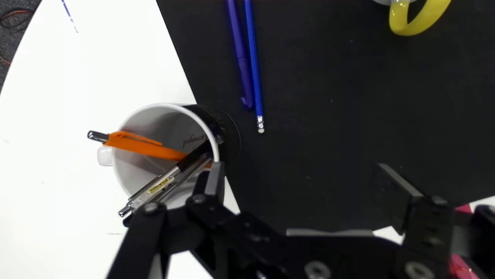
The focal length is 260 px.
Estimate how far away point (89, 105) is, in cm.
31.7
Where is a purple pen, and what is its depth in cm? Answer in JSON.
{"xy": [243, 62], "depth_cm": 27.9}
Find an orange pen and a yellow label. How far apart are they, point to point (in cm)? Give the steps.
Orange pen: at (121, 140), depth ≈ 20.2 cm
Yellow label: at (159, 186), depth ≈ 21.2 cm
Difference in the image plane ≈ 4.5 cm
Depth difference = 21.2 − 20.2 = 1.0 cm
Straight-line distance = √(difference in the image plane² + depth difference²) = √(4.5² + 1.0²) = 4.6 cm
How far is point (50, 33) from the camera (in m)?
0.315
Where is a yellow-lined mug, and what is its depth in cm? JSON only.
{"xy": [401, 27], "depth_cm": 23.6}
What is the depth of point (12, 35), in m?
1.118
